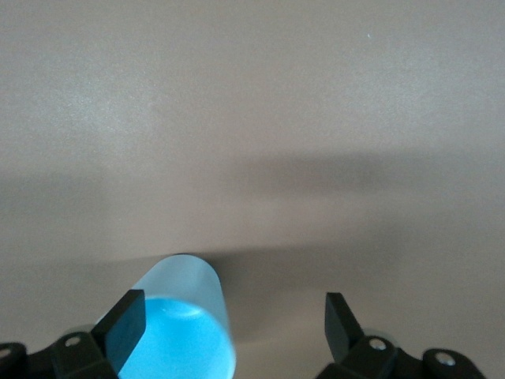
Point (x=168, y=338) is 5.3 centimeters above the work surface.
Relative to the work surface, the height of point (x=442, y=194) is 0.0 centimeters.
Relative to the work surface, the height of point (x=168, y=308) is 3.0 centimeters.
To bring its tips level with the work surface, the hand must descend 7.4 centimeters.
